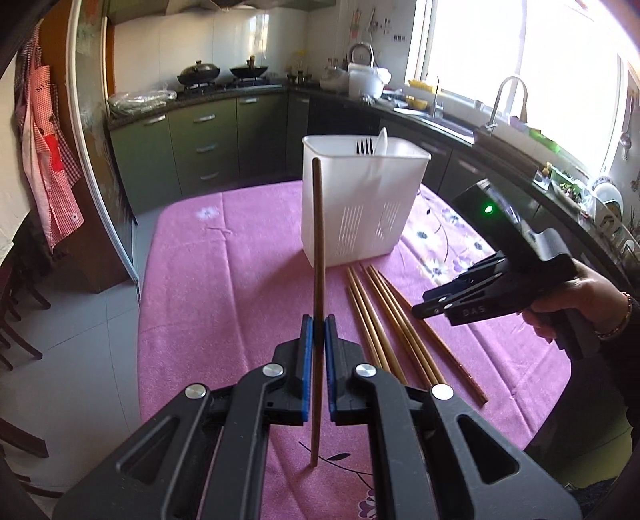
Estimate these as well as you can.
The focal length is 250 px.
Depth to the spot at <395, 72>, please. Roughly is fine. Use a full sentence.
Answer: The distance between the lens and the spot at <395, 72> is 1.28 meters.
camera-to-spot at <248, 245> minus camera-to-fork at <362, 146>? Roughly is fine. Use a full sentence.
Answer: Behind the fork at <362, 146>, at a greater camera distance, sits the spot at <248, 245>, by 0.07 meters.
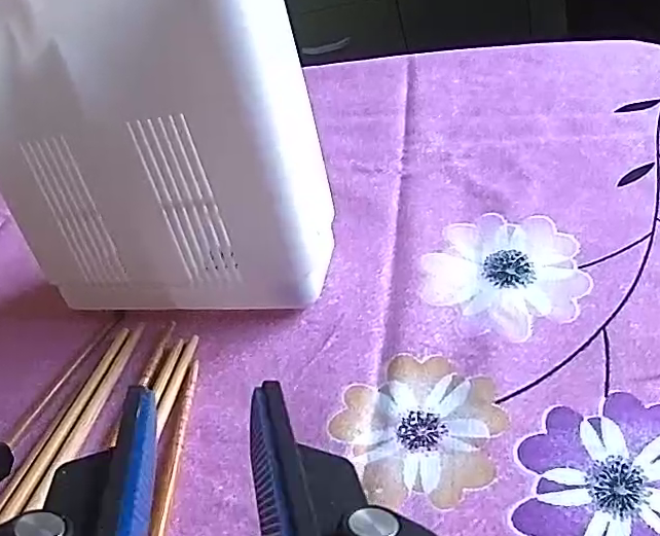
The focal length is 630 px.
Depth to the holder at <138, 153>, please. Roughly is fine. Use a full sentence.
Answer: The distance between the lens and the holder at <138, 153> is 0.22 meters.
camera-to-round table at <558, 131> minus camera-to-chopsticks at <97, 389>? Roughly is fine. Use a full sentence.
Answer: Behind the chopsticks at <97, 389>, at a greater camera distance, sits the round table at <558, 131>, by 0.07 meters.
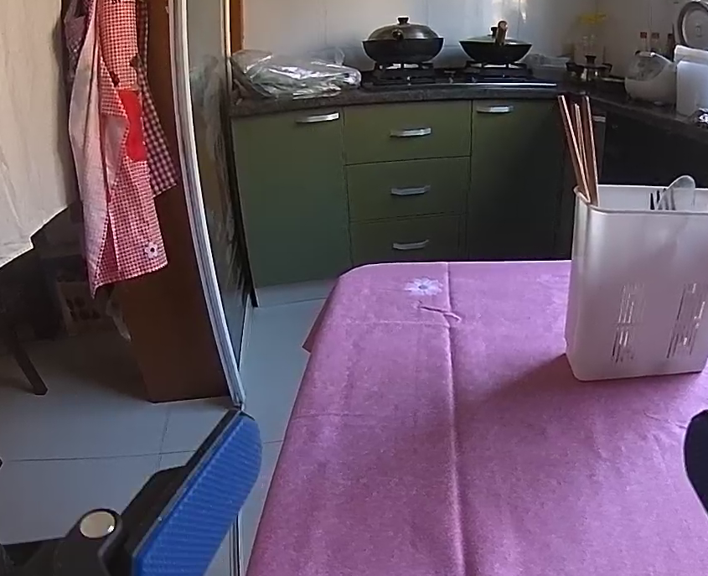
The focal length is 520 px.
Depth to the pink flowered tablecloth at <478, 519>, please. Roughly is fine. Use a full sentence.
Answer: The distance between the lens and the pink flowered tablecloth at <478, 519> is 0.30 meters.
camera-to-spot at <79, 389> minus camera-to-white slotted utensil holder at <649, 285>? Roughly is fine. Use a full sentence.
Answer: Behind the white slotted utensil holder at <649, 285>, at a greater camera distance, sits the spot at <79, 389>, by 1.29 meters.
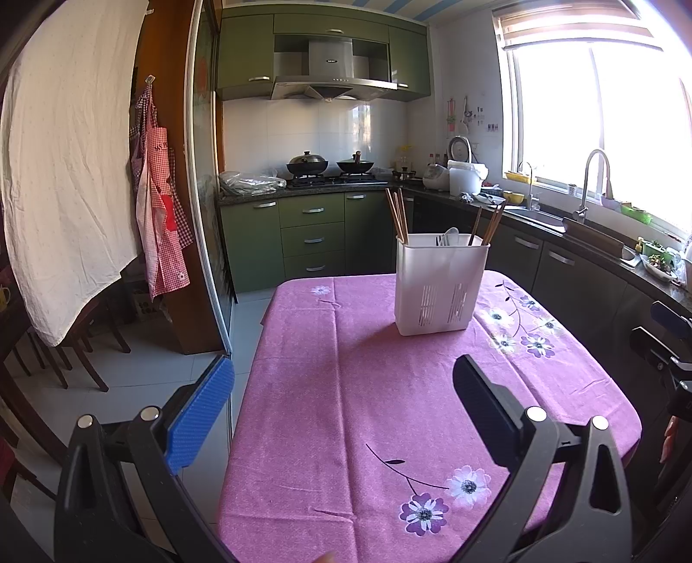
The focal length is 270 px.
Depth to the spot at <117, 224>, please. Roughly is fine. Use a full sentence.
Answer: The distance between the lens and the spot at <117, 224> is 0.76 meters.
